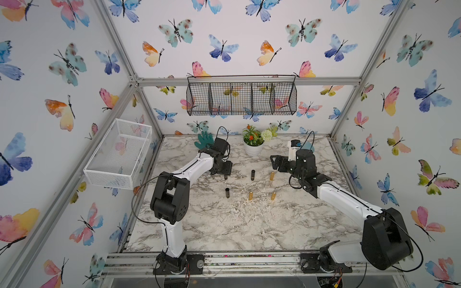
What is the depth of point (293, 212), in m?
0.90
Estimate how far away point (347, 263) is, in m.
0.75
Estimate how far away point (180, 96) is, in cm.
90.2
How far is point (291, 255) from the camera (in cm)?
78.4
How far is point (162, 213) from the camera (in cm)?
51.5
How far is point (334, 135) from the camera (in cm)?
124.4
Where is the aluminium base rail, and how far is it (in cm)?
(117, 264), 76.3 cm
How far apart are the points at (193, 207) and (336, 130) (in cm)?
102.4
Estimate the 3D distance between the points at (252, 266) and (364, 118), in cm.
92.3
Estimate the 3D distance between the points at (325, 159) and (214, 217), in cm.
74.8
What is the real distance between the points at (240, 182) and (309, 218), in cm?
38.8
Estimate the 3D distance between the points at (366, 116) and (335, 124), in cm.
24.9
